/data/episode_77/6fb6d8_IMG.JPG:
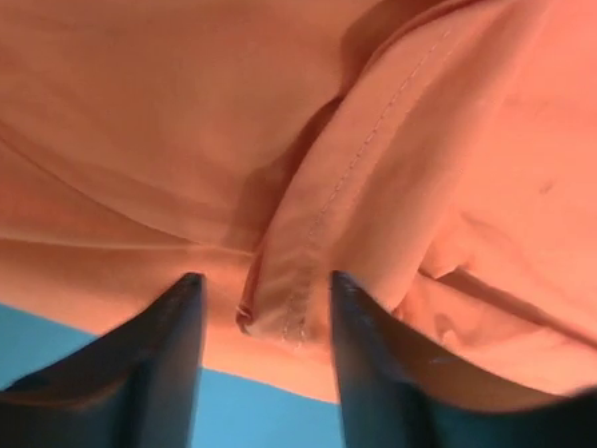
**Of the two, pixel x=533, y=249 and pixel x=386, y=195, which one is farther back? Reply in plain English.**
Pixel x=533, y=249 is the more distant one.

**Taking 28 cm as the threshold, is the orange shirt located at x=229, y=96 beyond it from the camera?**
no

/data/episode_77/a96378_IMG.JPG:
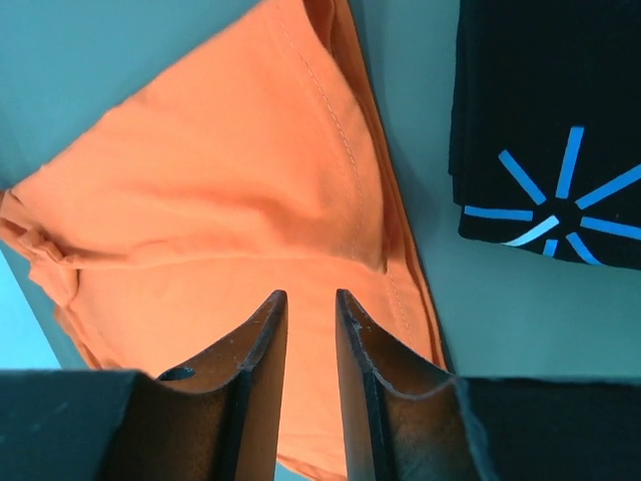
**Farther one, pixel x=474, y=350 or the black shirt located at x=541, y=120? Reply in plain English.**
Pixel x=474, y=350 lies farther out.

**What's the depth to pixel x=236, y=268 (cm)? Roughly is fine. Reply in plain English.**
Approximately 26 cm.

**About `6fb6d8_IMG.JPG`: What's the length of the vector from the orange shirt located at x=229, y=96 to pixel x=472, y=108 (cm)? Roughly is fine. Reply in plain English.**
It comes to 6 cm.

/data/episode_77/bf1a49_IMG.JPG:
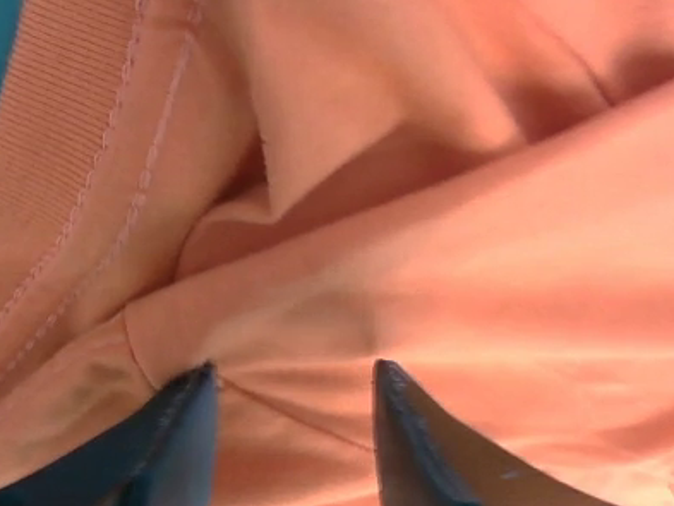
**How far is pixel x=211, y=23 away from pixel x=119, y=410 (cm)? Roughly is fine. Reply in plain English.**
It's about 8 cm.

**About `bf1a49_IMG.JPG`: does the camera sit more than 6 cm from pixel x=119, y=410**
yes

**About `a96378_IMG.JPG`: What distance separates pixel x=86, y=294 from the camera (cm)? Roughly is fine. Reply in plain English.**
47 cm or so.

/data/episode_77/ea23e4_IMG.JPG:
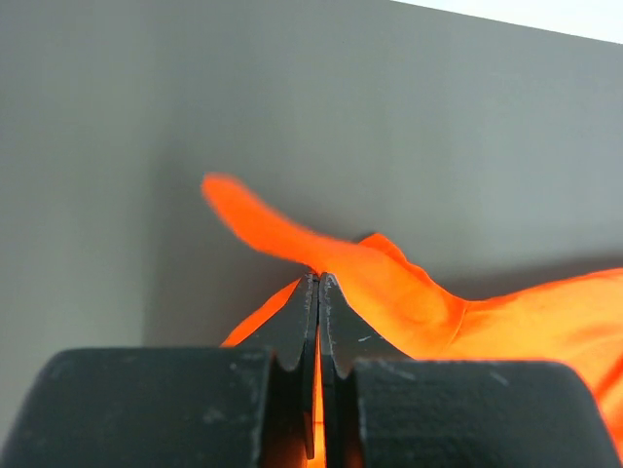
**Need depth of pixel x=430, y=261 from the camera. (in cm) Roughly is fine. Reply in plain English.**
The camera is 29 cm from pixel x=430, y=261.

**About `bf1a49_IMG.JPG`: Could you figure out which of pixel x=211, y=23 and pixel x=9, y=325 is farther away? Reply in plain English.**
Pixel x=9, y=325.

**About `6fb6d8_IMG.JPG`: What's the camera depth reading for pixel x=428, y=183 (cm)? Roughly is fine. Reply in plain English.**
14 cm or so.

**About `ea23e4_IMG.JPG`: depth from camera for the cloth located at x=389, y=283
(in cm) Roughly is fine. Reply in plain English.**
Depth: 28 cm.

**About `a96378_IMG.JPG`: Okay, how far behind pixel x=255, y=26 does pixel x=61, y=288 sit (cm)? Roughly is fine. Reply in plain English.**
I'd say 34 cm.

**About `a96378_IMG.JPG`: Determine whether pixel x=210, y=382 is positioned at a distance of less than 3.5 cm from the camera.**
no

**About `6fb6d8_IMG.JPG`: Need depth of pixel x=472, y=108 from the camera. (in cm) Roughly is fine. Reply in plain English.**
The camera is 13 cm from pixel x=472, y=108.

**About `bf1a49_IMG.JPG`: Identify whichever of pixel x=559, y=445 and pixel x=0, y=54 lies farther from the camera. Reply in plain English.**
Pixel x=559, y=445 is farther.

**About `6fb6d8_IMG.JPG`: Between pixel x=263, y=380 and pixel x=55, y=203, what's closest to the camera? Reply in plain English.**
The closer one is pixel x=55, y=203.

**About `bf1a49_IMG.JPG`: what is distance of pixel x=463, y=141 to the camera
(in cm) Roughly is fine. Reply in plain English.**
Roughly 12 cm.

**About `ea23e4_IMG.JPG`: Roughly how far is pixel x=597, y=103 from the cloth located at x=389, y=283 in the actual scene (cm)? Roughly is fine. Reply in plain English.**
Around 24 cm.

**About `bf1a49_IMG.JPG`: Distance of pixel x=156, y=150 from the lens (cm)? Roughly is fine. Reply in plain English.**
Around 11 cm.

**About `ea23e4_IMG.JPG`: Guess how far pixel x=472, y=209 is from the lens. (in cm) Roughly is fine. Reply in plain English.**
About 30 cm.

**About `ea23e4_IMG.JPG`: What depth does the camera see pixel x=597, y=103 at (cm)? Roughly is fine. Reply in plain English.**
About 32 cm from the camera.

